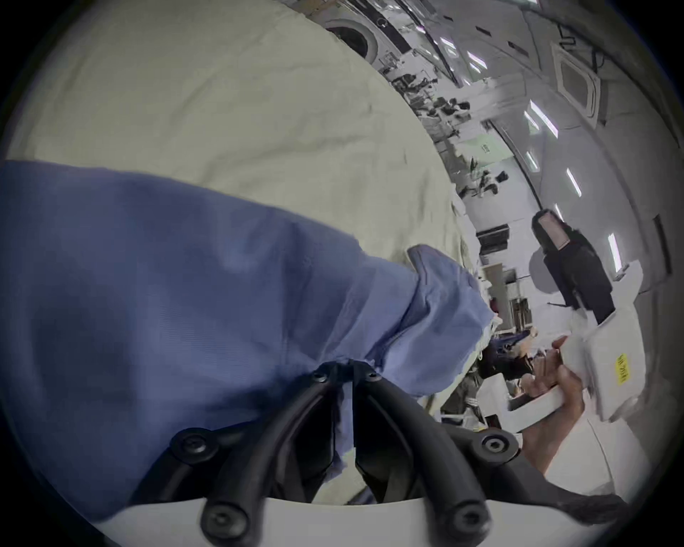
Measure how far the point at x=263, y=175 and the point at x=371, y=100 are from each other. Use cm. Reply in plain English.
Straight-line distance, the point at x=263, y=175 to the point at x=371, y=100: 31 centimeters.

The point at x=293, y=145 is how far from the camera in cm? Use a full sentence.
The point at x=293, y=145 sits 12 centimeters from the camera.

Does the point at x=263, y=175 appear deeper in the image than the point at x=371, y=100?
No.

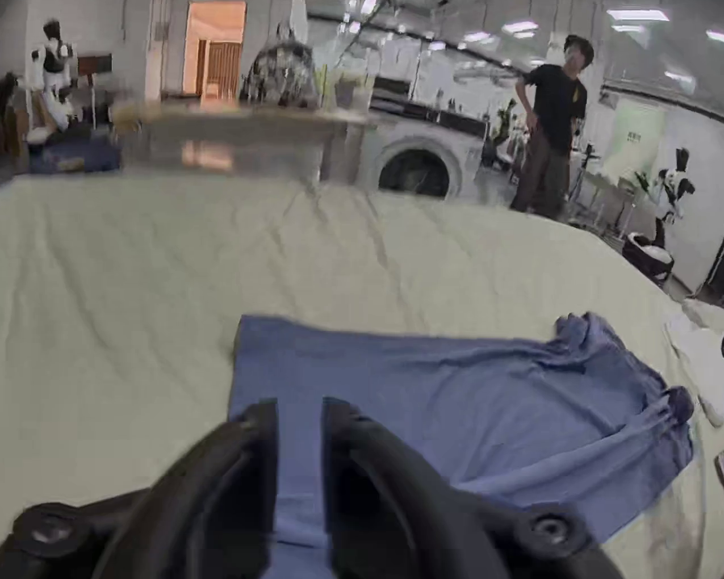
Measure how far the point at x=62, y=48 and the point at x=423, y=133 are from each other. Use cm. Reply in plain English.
Straight-line distance, the point at x=62, y=48 to the point at x=423, y=133: 362 centimeters.

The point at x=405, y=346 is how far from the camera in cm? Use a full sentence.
The point at x=405, y=346 sits 39 centimeters from the camera.

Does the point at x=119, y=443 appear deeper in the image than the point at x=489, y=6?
No.

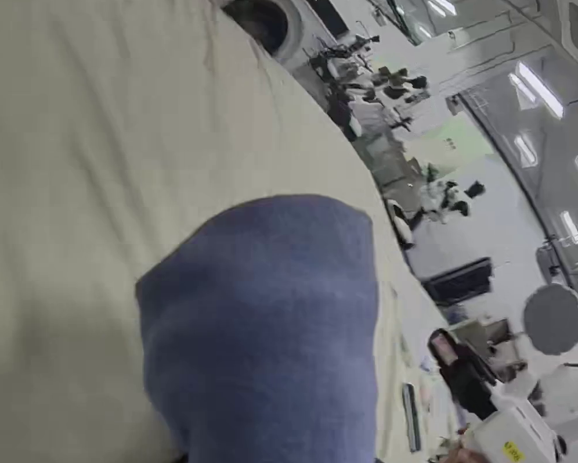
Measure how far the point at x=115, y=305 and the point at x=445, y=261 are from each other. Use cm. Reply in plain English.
Straight-line distance, the point at x=115, y=305 to the point at x=445, y=261: 542 centimeters.

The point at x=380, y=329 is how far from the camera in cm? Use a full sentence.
The point at x=380, y=329 sits 69 centimeters from the camera.

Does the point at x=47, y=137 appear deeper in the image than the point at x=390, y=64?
No.

